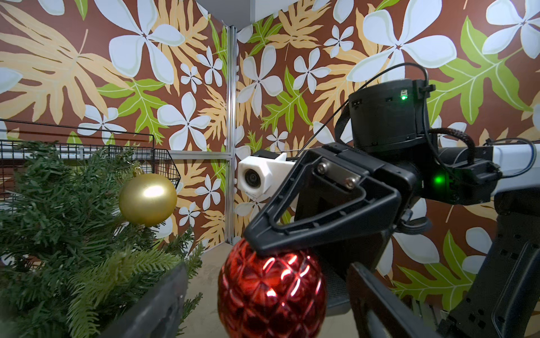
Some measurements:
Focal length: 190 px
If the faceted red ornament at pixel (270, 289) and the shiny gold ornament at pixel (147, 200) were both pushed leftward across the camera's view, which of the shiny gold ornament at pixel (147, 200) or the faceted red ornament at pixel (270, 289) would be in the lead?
the shiny gold ornament
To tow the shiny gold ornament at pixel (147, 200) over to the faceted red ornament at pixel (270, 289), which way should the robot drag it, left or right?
right
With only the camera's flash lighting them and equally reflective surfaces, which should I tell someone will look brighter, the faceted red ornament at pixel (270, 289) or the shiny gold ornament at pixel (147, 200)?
the faceted red ornament
